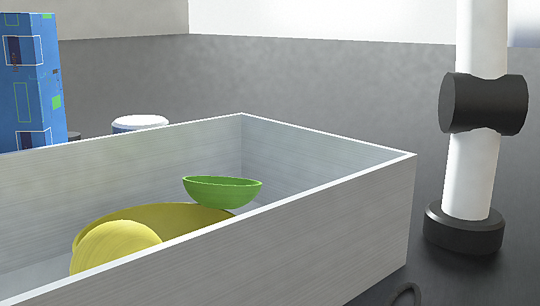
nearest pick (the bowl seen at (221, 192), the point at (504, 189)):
bowl seen at (221, 192)
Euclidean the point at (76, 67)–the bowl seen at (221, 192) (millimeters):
1866
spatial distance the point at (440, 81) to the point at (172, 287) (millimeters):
1788
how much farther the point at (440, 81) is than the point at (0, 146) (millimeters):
1405
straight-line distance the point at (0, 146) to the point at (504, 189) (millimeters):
671
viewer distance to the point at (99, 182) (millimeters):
511
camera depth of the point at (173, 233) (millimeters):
510
